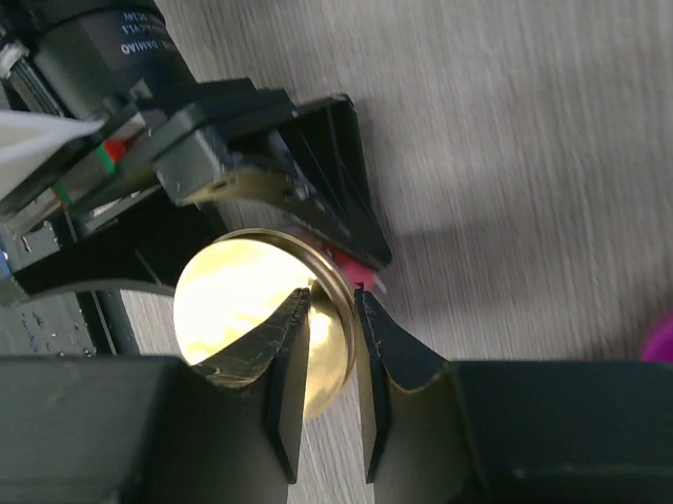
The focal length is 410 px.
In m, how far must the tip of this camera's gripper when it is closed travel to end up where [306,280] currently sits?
0.012

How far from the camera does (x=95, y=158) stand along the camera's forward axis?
0.109m

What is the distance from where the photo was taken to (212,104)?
100 mm

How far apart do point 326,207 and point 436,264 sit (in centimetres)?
7.8

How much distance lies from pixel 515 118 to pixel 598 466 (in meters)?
0.177

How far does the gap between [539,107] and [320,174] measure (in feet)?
0.327

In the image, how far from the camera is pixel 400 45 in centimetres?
18.7

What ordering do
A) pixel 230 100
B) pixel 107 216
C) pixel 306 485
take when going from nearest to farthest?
1. pixel 230 100
2. pixel 107 216
3. pixel 306 485

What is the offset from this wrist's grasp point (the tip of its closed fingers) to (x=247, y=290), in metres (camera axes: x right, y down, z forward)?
(-0.033, -0.003, 0.013)

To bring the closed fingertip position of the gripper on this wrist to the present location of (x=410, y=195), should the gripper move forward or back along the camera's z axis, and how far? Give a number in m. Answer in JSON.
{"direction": "forward", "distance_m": 0.053}

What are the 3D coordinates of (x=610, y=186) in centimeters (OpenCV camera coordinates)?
(11.6, -2.8, 17.4)

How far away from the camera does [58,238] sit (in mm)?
289

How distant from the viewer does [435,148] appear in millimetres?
193

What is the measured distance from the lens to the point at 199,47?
219mm

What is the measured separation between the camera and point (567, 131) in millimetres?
174

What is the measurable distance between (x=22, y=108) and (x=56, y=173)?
0.159ft

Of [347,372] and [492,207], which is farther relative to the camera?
[492,207]

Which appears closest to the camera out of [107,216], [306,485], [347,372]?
[347,372]

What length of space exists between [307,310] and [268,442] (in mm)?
65

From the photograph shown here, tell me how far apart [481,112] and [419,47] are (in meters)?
0.041

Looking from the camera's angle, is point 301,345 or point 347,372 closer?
point 301,345

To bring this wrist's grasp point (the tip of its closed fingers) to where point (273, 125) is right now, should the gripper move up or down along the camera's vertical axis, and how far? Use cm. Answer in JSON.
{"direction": "up", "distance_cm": 5.6}

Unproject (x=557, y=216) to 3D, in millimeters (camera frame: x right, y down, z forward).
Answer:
(99, -16, 183)

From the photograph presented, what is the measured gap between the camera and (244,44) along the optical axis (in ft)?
0.690

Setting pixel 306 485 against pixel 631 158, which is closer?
pixel 631 158

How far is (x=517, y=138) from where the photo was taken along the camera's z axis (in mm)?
181

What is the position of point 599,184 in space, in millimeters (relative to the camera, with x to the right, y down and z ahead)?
(112, -29, 175)
